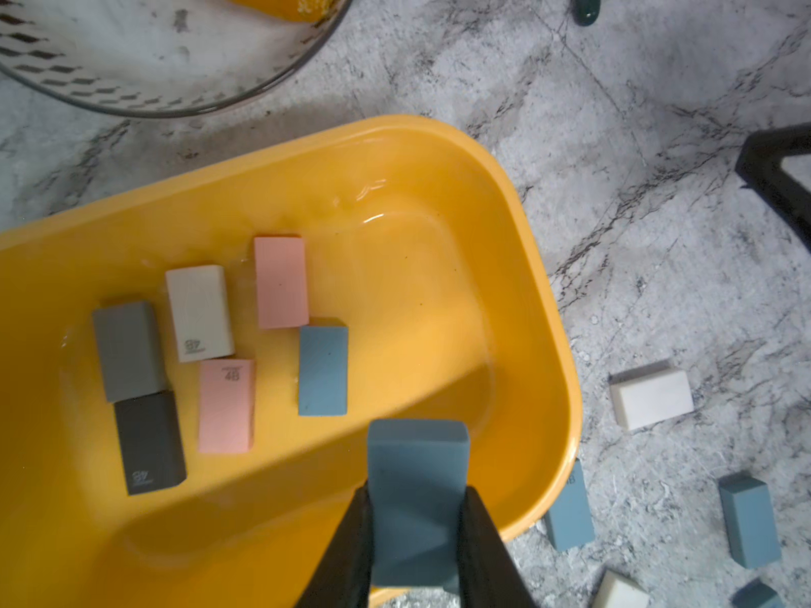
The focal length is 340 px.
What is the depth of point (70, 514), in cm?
16.0
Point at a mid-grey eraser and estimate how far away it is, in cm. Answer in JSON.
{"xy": [128, 349], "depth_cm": 16.6}
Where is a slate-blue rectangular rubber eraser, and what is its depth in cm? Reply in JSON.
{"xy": [416, 468], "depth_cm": 8.0}
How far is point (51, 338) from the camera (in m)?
0.163
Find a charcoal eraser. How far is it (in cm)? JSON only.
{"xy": [150, 444], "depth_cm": 16.6}
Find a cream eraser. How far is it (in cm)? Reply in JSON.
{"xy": [199, 312], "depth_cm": 16.8}
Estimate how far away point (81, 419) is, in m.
0.170
